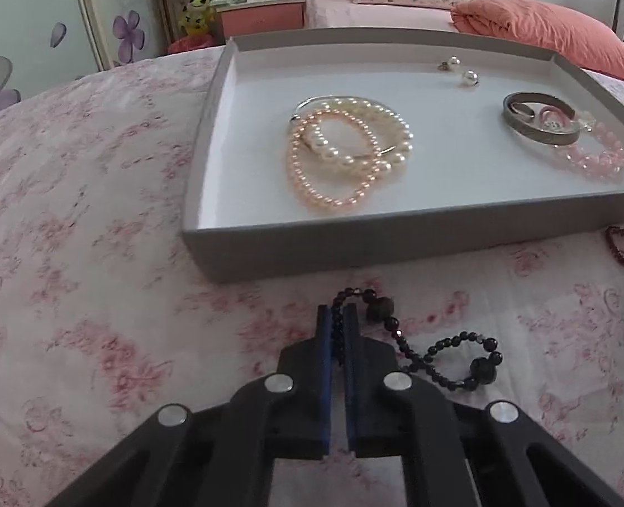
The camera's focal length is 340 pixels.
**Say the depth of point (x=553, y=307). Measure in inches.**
Looks like 4.9 in.

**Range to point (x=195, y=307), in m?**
It's roughly 0.135 m from the lens.

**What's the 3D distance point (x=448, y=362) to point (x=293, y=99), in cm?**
About 19.2 cm apart.

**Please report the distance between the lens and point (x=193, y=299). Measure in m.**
That's 0.138 m.

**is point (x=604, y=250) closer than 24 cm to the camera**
yes

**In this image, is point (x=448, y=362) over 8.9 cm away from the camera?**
yes

